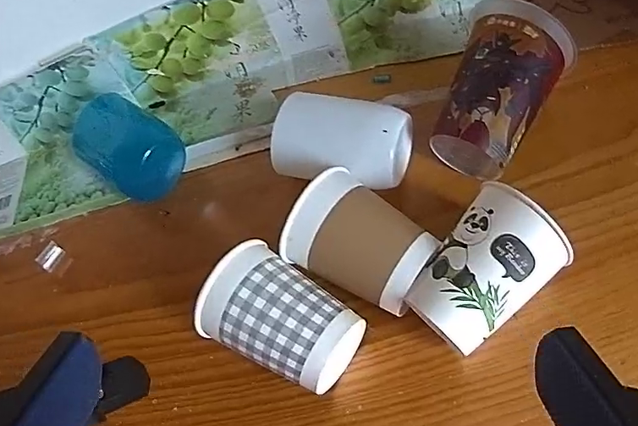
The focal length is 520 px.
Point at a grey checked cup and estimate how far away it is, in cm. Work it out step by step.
Location: (283, 318)
Edge pixels: (210, 275), (349, 362)
Apparent size = √((349 - 210)² + (362 - 275)²) = 164 px
Real size ≈ 9.3 cm
Distance from the camera = focal length · real size / apparent size = 520 · 9.3 / 164 = 29.5 cm
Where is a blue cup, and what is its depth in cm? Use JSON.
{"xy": [127, 148], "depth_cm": 39.6}
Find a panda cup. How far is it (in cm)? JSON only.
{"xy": [491, 262], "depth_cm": 26.3}
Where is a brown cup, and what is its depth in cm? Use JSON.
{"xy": [355, 241], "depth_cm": 29.6}
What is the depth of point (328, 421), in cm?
29.5
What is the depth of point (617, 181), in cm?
33.0
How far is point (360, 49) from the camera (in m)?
0.465
